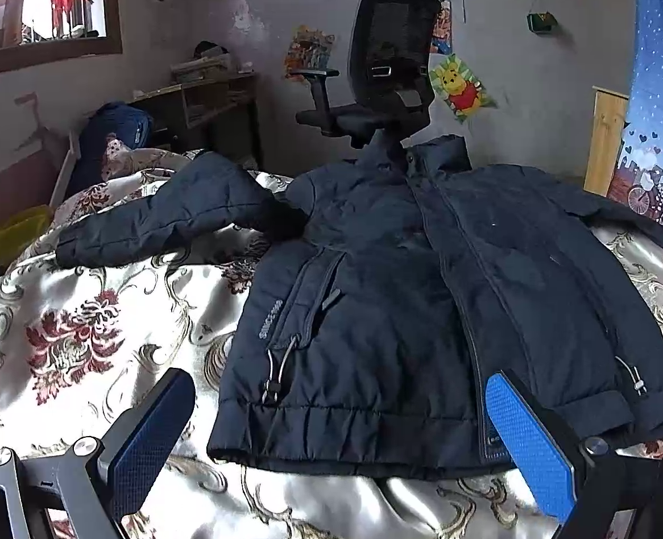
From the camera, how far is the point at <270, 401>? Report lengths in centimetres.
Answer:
23.5 cm.
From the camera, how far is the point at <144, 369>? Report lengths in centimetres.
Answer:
31.3 cm.
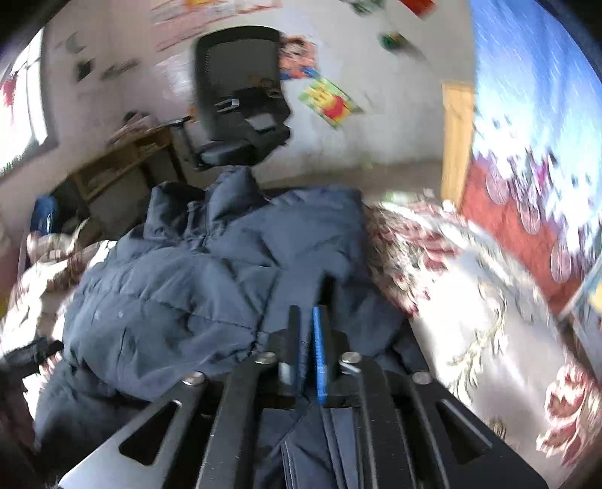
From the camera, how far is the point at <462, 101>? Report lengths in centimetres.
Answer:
74.5 cm.
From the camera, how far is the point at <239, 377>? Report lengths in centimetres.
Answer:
6.6 cm.
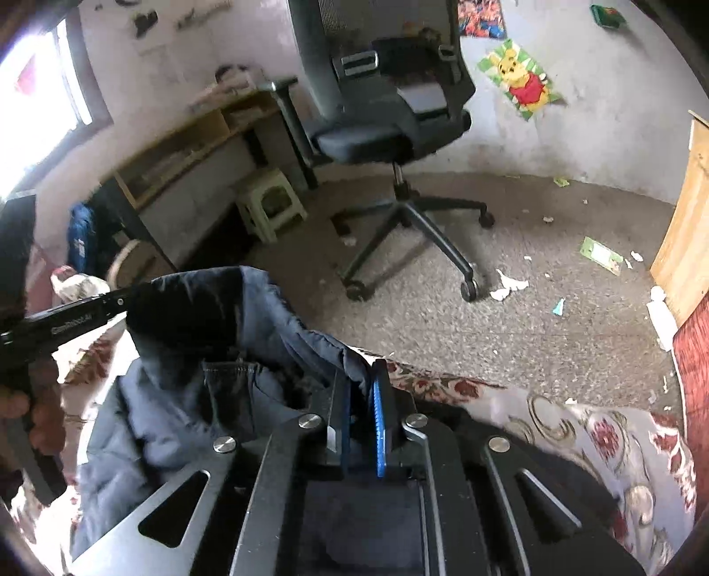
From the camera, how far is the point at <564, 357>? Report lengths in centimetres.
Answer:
58.6 cm.
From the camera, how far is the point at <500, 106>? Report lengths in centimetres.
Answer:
96.4 cm.
